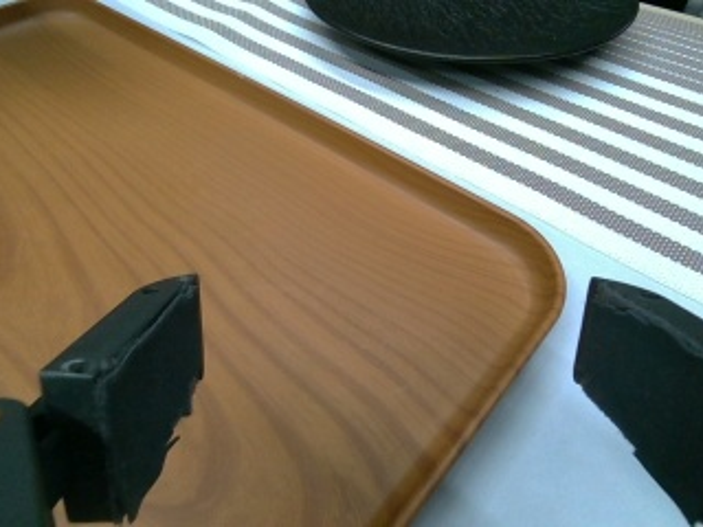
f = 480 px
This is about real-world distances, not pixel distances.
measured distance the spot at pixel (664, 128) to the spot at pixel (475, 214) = 13 centimetres
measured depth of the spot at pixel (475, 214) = 19 centimetres
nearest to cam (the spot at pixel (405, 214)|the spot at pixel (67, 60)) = the spot at pixel (405, 214)
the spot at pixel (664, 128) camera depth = 25 centimetres
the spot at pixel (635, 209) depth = 21 centimetres
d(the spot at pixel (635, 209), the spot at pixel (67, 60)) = 32 centimetres
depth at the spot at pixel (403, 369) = 15 centimetres
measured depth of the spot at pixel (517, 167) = 23 centimetres
